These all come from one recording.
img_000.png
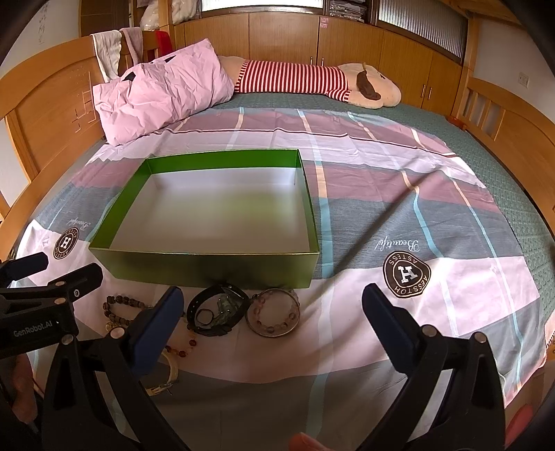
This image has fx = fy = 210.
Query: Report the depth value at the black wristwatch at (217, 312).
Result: The black wristwatch at (217, 312) sits about 228 mm away.
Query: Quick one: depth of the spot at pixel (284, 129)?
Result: Approximately 556 mm.
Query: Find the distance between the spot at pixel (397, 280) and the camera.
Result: Roughly 252 mm from the viewpoint.
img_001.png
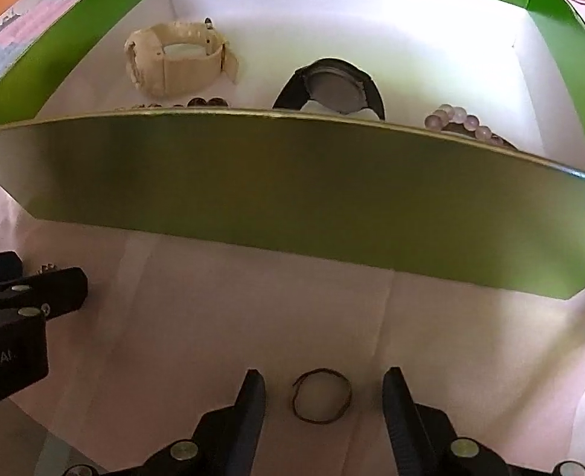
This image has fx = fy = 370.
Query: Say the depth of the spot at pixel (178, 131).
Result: 96 mm, roughly.
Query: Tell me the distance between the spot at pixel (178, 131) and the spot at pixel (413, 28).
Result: approx 214 mm
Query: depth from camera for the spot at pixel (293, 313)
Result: Depth: 135 mm.
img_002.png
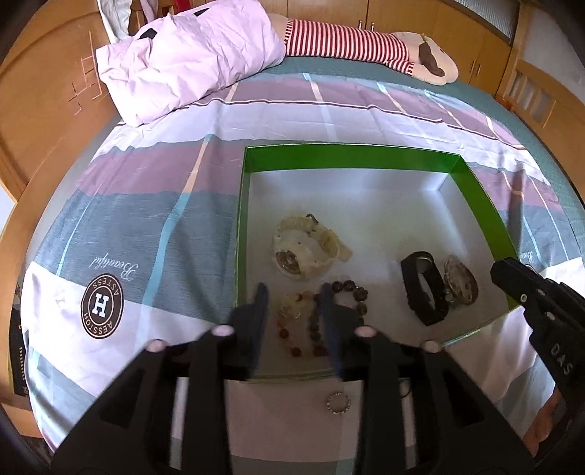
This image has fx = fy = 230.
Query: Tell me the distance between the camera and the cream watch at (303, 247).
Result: Around 189 mm.
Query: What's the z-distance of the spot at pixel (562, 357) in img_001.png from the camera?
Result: Around 112 mm.
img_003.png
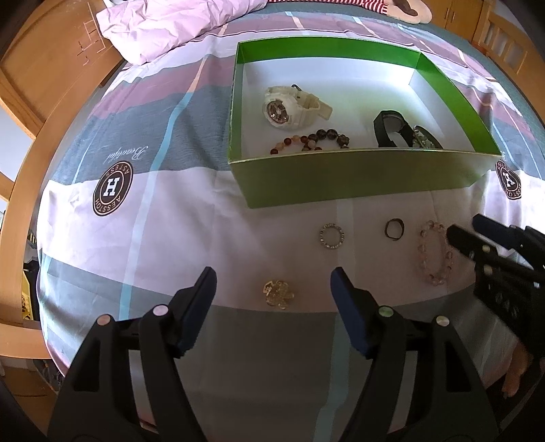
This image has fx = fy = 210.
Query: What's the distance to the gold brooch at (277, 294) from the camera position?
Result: Around 160 mm.
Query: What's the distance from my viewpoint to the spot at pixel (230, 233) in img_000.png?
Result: Looks like 306 mm.
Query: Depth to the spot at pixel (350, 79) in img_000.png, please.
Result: That's 787 mm.
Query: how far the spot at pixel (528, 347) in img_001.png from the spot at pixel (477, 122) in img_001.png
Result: They're about 105 mm apart.
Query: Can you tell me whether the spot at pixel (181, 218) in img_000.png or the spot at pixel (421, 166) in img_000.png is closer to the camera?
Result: The spot at pixel (181, 218) in img_000.png is nearer the lens.
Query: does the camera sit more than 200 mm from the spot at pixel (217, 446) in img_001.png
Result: no
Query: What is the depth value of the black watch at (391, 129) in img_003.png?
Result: Looks like 202 mm.
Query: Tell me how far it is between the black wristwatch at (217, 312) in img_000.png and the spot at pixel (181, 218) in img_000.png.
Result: Around 169 mm.
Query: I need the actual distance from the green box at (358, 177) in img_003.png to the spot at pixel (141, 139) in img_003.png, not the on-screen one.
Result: Just about 282 mm.
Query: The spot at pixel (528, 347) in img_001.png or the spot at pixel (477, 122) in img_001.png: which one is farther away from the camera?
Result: My answer is the spot at pixel (477, 122) in img_001.png.
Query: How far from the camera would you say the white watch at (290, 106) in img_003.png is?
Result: Looks like 188 mm.
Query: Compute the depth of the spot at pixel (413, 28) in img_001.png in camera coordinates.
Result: About 228 mm.
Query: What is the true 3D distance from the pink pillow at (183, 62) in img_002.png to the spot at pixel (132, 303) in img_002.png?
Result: Close to 513 mm.
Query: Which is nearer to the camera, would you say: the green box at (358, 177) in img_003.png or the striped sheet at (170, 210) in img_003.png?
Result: The green box is closest.
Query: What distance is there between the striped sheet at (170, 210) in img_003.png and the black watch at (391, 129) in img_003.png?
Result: Roughly 262 mm.
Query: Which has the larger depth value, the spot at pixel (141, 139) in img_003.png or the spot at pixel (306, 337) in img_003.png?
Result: the spot at pixel (141, 139) in img_003.png
